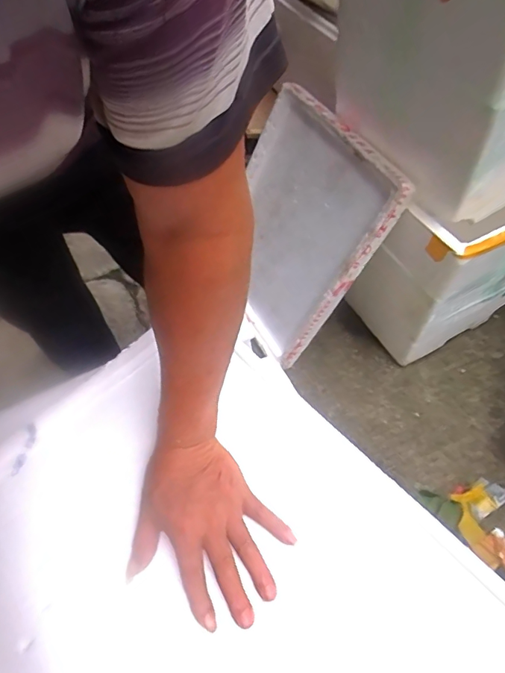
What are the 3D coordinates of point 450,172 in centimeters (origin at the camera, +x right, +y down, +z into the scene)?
(35.7, -29.7, 82.6)

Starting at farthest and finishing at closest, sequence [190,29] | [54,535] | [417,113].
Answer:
[417,113], [54,535], [190,29]

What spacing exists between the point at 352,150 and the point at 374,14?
0.27 m

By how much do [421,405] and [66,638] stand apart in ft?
3.22

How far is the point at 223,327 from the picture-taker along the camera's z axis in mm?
397

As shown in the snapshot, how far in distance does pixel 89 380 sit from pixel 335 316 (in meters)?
0.94

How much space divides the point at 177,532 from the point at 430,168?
76.2 centimetres

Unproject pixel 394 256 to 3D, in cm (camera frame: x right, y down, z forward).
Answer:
(32.3, -18.3, 104.7)

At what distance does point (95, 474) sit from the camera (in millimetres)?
515

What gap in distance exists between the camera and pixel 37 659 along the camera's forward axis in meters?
0.44

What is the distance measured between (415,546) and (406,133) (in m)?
0.71

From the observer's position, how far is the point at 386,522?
481 mm

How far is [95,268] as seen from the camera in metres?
1.45

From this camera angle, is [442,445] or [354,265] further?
[442,445]

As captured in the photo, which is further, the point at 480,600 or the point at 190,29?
the point at 480,600

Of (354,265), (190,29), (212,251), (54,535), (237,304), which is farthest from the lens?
(354,265)

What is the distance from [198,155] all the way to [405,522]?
15.64 inches

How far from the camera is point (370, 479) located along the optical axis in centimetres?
49.3

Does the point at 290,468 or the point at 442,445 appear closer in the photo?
the point at 290,468

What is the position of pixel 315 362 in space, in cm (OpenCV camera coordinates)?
(17.2, 7.0, 127.2)

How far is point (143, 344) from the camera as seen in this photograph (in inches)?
22.61

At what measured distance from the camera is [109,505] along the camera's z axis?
50.7 centimetres

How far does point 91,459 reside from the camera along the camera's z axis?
0.52 meters
